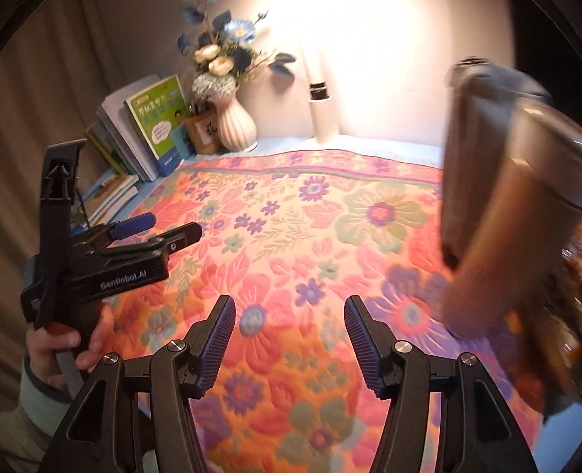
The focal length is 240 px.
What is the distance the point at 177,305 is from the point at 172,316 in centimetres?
1.7

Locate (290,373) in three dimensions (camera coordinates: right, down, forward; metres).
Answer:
(0.000, 0.124, 0.190)

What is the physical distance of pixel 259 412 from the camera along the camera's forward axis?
167 mm

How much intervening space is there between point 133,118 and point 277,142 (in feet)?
1.29

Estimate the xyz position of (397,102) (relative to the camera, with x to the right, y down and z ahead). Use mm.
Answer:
(216, -270, 387)

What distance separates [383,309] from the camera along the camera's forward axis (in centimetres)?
21.1

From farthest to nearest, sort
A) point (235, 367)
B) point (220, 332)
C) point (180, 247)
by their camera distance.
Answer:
point (235, 367)
point (180, 247)
point (220, 332)

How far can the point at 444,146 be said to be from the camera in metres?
0.18

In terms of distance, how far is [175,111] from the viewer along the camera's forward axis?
561 millimetres

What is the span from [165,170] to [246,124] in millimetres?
275

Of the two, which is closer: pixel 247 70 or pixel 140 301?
pixel 140 301

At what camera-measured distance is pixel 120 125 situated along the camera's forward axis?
47.2 cm

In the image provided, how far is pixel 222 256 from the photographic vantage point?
1.027 ft

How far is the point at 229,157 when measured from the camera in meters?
0.51

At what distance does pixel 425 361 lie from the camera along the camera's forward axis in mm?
64

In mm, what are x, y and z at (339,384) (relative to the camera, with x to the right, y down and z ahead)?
(42, 127, 172)

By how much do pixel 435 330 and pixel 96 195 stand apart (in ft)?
2.84

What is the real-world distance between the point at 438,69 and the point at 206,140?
584mm

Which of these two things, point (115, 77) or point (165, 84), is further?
point (115, 77)

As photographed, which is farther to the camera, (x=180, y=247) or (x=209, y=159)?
(x=209, y=159)

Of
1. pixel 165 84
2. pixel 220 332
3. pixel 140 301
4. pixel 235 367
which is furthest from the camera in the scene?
pixel 165 84

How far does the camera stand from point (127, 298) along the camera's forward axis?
0.959ft

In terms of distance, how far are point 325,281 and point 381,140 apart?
1.213ft
